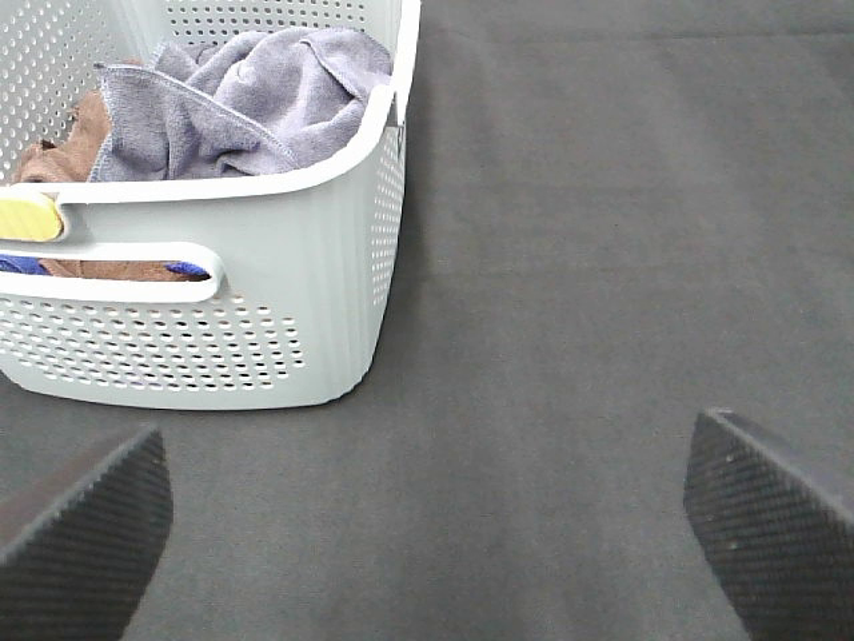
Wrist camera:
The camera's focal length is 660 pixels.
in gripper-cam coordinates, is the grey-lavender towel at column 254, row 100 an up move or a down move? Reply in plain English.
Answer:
Up, as the camera sees it.
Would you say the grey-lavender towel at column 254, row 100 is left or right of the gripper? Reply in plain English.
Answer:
Left, as far as I can tell.
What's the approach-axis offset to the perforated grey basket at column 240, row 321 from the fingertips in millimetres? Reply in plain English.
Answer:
That'd be 198 mm.
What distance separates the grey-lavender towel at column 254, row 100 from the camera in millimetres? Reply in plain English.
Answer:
Maybe 473 mm.
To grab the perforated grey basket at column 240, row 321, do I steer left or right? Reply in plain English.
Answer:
Left!
